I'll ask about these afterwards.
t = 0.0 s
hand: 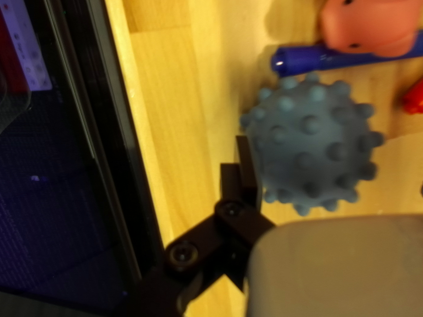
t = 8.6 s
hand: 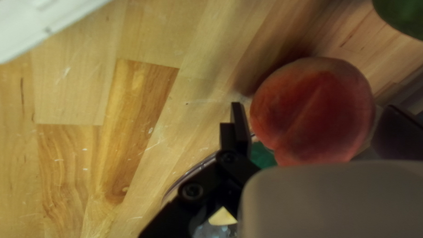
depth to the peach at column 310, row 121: 129 mm.
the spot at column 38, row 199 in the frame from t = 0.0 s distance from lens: 196 mm.
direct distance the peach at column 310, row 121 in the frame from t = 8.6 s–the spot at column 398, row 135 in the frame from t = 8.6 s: 44 mm.
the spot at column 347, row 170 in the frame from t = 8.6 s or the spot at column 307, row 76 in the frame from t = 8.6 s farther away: The spot at column 307, row 76 in the frame from t = 8.6 s.
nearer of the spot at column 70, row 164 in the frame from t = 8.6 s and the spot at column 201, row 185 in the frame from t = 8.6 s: The spot at column 201, row 185 in the frame from t = 8.6 s.
